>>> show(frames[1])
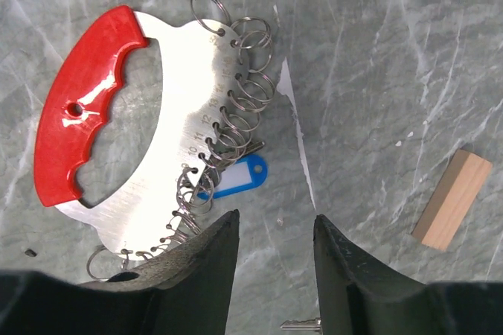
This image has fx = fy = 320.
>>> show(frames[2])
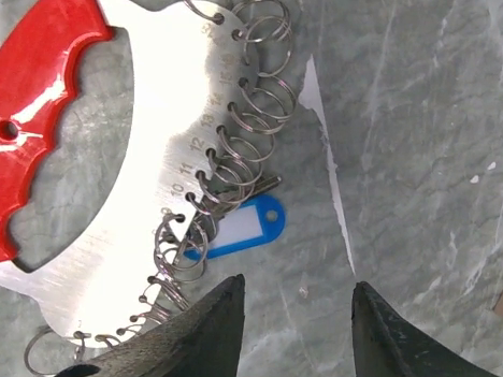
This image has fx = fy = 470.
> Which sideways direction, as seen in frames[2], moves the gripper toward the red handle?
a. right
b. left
b.
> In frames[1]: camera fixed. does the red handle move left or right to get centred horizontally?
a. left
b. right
b.
